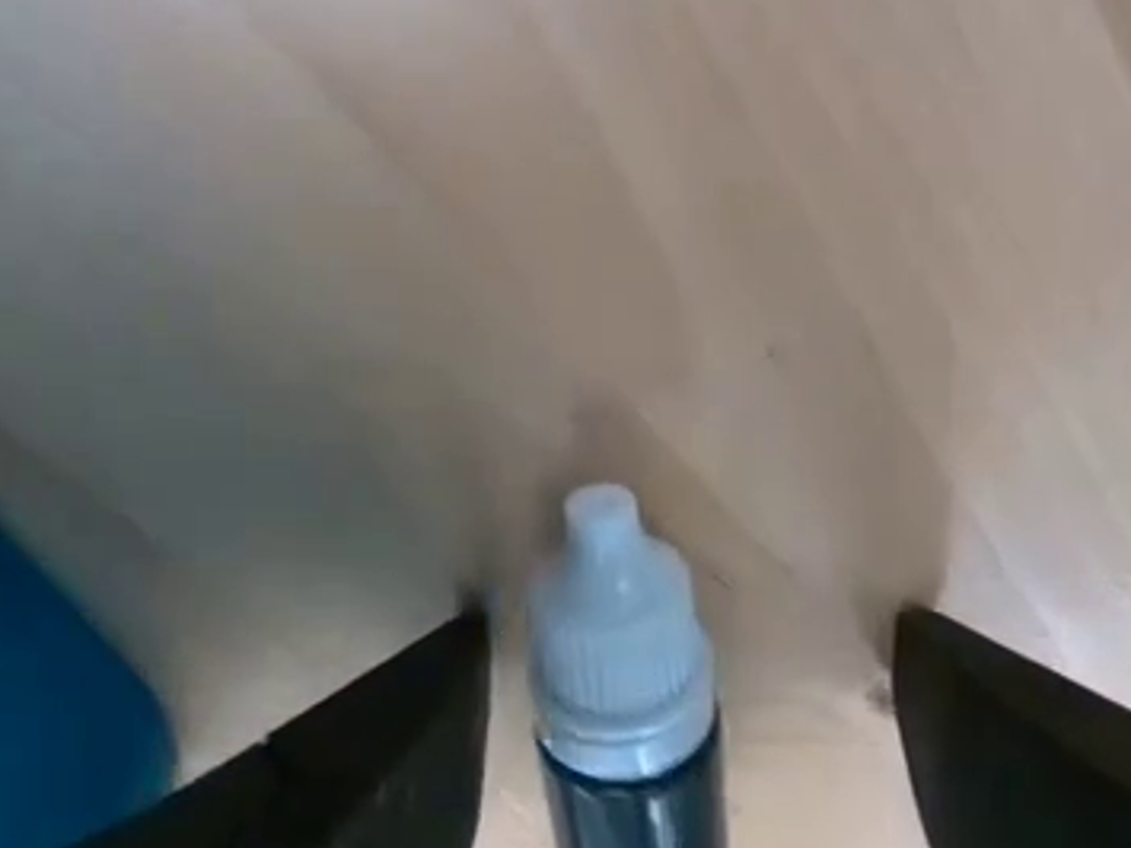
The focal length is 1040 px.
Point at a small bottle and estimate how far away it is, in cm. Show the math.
Position in the image: (619, 642)
Edge pixels: (537, 715), (715, 695)
Size in pixels = sqrt((715 - 537)^2 + (715 - 695)^2) = 179 px
Actual size ≈ 1.6 cm
Depth = focal length * actual size / size in pixels = 1040 * 1.6 / 179 = 9.3 cm
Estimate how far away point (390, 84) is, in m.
0.080
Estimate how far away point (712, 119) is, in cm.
8.1
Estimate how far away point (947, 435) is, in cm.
9.7
